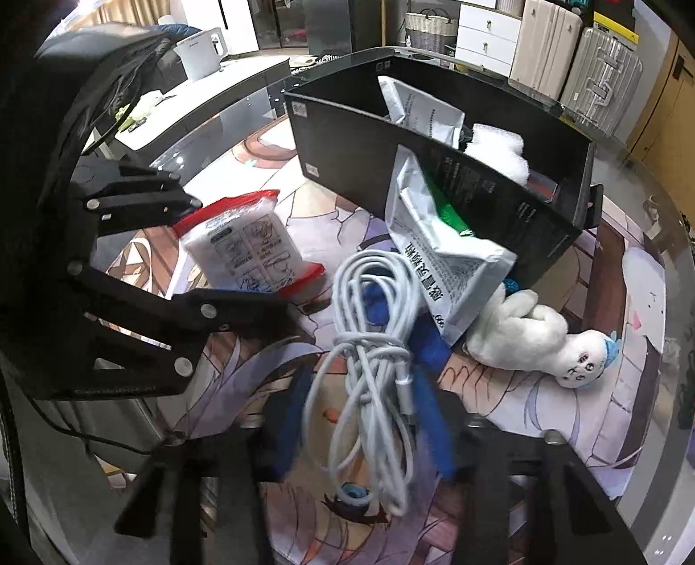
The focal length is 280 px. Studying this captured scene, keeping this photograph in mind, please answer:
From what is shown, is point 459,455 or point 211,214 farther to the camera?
point 211,214

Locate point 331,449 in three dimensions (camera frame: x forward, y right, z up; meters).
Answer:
(0.112, -0.008, -0.079)

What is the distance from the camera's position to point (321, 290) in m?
0.154

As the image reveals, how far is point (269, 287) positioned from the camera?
5.43 inches

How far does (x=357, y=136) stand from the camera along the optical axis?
0.131m

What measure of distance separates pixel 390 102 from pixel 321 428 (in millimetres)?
195

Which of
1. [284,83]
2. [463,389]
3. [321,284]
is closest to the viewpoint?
[463,389]

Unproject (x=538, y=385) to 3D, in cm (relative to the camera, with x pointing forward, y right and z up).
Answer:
(11.6, 10.5, -5.5)

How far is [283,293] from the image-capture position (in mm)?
144

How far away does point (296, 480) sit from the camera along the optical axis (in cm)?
10.7

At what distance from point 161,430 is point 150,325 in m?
0.090

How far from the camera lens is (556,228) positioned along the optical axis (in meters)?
0.083

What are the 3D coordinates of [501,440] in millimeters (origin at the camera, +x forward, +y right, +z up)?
(60, 45, -45)

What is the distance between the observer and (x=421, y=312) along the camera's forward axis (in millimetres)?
142

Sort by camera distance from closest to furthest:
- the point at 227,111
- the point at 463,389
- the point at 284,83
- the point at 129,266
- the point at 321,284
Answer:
1. the point at 463,389
2. the point at 321,284
3. the point at 129,266
4. the point at 227,111
5. the point at 284,83

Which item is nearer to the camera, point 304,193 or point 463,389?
point 463,389

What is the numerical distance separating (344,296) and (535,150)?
179mm

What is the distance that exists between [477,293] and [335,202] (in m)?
0.121

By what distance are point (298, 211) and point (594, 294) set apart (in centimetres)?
22.2

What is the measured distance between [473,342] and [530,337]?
0.091 ft

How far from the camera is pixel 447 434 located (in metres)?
0.069

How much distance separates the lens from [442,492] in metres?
0.097

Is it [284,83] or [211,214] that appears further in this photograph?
[284,83]
